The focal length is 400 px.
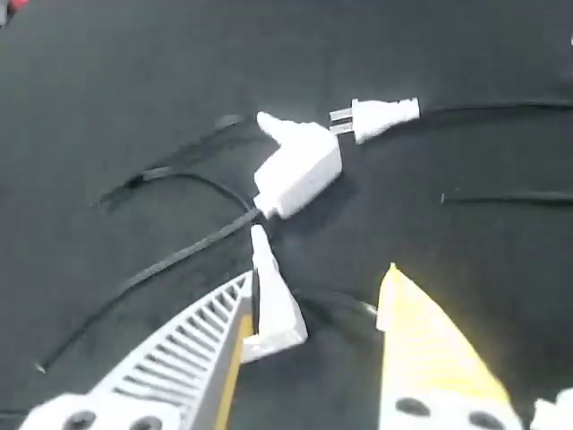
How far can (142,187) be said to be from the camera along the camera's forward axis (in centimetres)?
31.3

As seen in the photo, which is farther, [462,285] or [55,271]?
[55,271]

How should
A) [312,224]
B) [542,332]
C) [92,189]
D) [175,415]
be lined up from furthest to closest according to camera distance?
[92,189] → [312,224] → [542,332] → [175,415]

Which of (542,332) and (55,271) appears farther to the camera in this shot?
(55,271)

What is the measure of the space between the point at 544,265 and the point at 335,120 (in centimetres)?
14.9

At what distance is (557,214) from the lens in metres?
0.198

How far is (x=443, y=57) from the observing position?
0.877 ft

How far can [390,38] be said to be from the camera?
0.965 ft

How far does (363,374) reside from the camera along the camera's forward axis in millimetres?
191

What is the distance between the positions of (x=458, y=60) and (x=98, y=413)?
0.274 meters

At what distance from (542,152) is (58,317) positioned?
0.311m

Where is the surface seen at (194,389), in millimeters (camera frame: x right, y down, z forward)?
(-19, 36, 84)

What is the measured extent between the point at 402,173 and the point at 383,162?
14 mm

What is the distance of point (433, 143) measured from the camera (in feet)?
0.791

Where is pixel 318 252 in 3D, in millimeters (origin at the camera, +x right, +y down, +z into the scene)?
(18, 20, 229)

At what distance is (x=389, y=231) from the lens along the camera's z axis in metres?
0.223

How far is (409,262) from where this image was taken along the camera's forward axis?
0.690ft

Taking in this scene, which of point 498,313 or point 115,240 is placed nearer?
point 498,313

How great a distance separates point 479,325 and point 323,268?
80 millimetres

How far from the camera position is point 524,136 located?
0.221 metres

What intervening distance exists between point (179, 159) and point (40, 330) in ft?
0.496

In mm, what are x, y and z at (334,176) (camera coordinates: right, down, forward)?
(28, -24, 238)

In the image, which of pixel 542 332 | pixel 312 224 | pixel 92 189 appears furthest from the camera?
pixel 92 189
